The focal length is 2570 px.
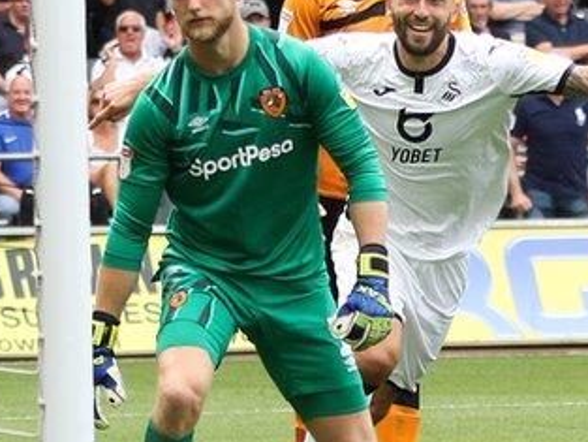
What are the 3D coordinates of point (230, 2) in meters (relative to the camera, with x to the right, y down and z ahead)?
(-0.20, -0.70, 8.24)

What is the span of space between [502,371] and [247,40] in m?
9.89

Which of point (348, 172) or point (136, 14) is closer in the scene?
point (348, 172)

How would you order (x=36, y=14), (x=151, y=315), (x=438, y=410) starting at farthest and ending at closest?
1. (x=151, y=315)
2. (x=438, y=410)
3. (x=36, y=14)

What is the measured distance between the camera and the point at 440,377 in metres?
17.7

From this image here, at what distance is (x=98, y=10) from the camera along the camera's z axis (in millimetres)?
20502

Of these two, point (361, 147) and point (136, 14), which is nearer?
point (361, 147)

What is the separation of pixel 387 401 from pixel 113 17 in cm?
1075

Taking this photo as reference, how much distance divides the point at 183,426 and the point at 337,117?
3.65 ft

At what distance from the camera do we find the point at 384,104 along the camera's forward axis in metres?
9.74

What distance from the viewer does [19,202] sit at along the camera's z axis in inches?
747

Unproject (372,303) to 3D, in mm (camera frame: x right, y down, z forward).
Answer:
(248, 260, 8086)

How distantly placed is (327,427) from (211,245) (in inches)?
28.2

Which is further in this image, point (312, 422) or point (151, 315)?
point (151, 315)

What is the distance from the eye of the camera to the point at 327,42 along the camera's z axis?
32.4 feet

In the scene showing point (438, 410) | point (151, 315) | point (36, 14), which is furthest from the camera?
point (151, 315)

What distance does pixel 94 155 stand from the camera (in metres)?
17.8

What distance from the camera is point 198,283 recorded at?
334 inches

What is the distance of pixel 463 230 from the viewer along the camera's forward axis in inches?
393

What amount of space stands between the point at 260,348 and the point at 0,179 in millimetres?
10693

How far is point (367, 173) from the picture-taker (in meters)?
8.36

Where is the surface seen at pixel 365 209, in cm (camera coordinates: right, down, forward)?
(23, -4, 833)

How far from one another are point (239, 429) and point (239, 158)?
648 cm
